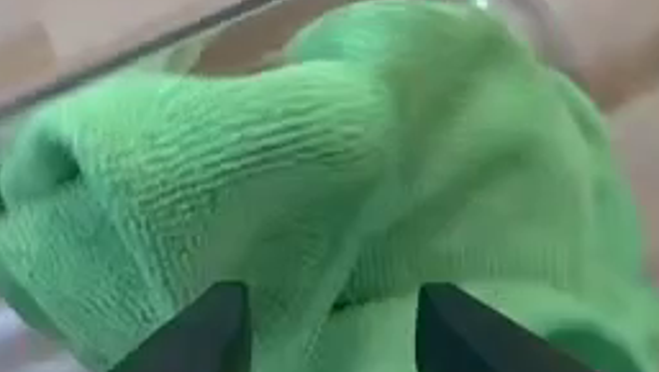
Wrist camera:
[INFO] depth to point (596,75): 275 millimeters
[INFO] the green towel seen at (324,214) camera depth: 160 millimeters
[INFO] estimated depth of point (521,278): 194 millimeters
[INFO] point (347,137) depth (from camera): 149 millimeters
[INFO] camera-to-point (196,114) distance: 141 millimeters
[INFO] measured depth of point (16,360): 235 millimeters
[INFO] the green towel seen at (324,214) to point (596,75) dist: 150 millimeters
